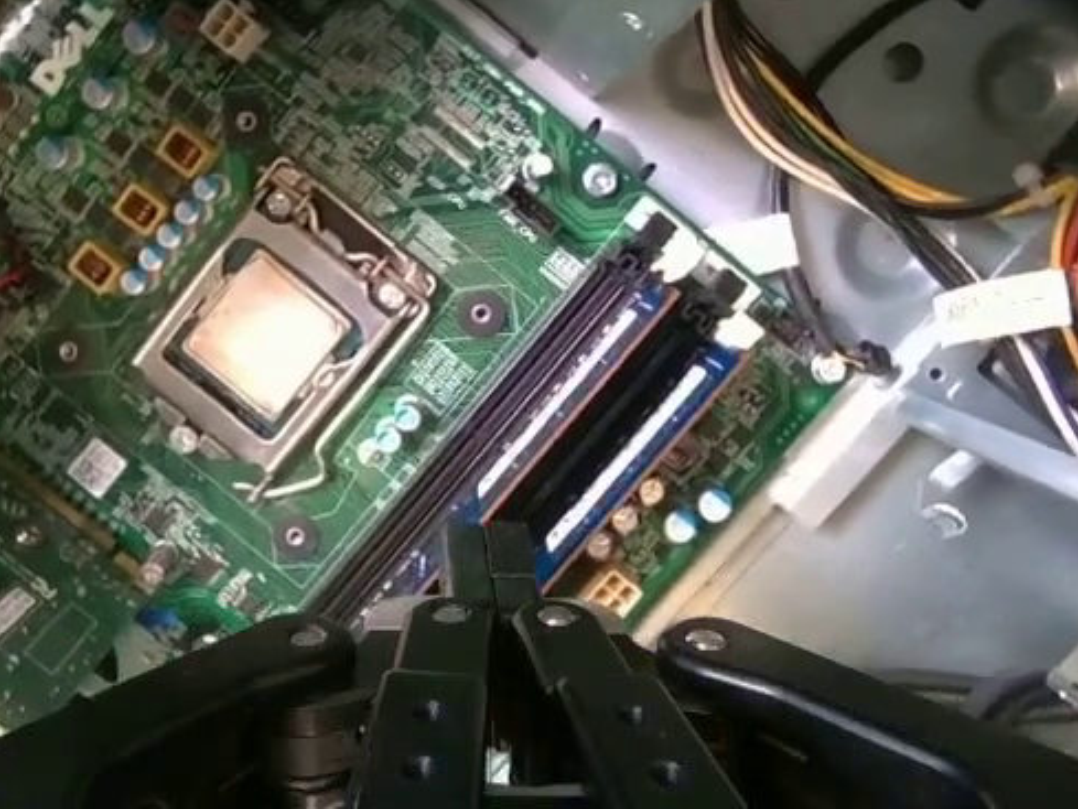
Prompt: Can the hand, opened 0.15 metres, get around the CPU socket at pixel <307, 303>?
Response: yes

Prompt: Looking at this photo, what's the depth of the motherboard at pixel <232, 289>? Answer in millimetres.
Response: 215 millimetres

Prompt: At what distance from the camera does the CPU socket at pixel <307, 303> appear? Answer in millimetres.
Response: 214 millimetres

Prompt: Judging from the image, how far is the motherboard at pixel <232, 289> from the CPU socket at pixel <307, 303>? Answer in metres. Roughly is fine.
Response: 0.02 metres

